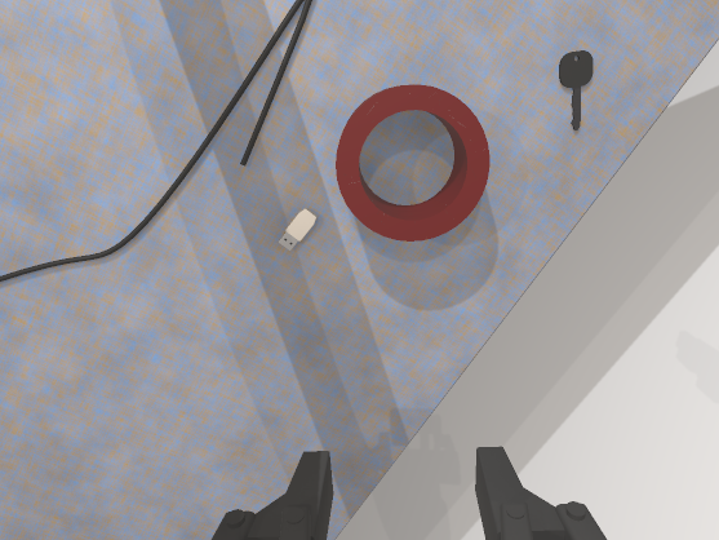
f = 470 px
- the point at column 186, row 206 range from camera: 38.5 centimeters
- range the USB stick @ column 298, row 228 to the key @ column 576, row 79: 24.3 centimeters
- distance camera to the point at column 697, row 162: 79.1 centimeters
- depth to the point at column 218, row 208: 38.6 centimeters
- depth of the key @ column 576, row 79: 34.6 centimeters
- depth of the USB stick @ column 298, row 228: 38.3 centimeters
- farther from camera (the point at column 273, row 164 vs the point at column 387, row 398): the point at column 387, row 398
